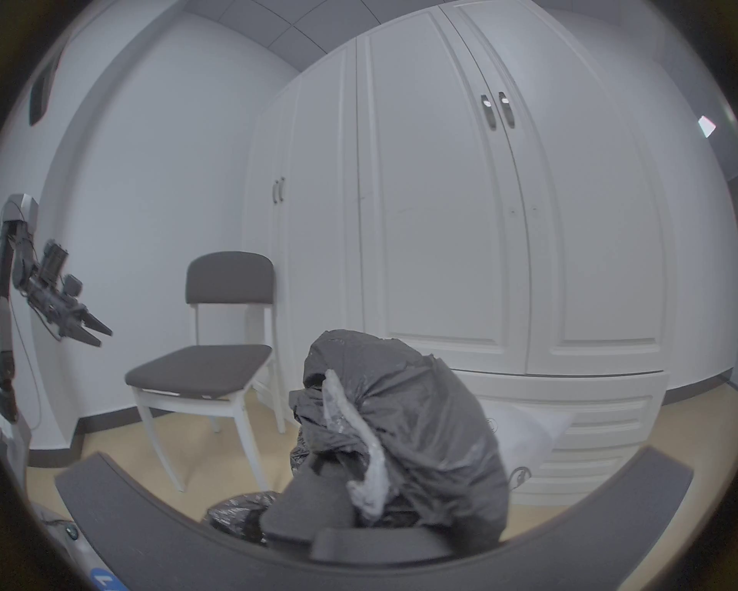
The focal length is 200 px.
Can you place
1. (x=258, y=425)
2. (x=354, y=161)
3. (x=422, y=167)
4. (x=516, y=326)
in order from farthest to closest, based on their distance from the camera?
(x=258, y=425) > (x=354, y=161) > (x=422, y=167) > (x=516, y=326)

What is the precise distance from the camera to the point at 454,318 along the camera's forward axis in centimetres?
41.8

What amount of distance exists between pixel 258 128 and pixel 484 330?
1470 millimetres

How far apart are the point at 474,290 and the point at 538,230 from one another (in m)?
0.18

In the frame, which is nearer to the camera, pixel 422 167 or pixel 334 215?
pixel 422 167

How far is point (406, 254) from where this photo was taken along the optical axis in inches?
18.47

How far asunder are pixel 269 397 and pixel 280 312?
505mm

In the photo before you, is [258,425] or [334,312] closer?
[334,312]

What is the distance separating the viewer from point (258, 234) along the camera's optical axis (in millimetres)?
832

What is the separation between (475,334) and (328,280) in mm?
431

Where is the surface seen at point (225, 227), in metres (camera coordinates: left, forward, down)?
(0.891, 1.040, -0.425)

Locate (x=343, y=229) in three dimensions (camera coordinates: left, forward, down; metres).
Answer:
(0.073, 0.564, -0.194)

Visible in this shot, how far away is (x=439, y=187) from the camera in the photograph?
0.41 m

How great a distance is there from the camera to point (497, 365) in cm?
36.6

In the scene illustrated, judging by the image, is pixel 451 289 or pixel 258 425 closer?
pixel 451 289

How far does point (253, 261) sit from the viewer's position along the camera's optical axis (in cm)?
71.1

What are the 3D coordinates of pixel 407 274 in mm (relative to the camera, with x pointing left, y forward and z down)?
(-92, 472, -52)

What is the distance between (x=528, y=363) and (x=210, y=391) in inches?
26.97

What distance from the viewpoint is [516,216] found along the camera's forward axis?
0.33m

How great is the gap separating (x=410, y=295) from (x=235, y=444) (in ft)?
3.05

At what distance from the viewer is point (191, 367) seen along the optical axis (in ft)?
1.36

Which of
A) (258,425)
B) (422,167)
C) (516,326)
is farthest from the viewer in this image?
(258,425)

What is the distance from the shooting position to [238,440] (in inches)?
25.73
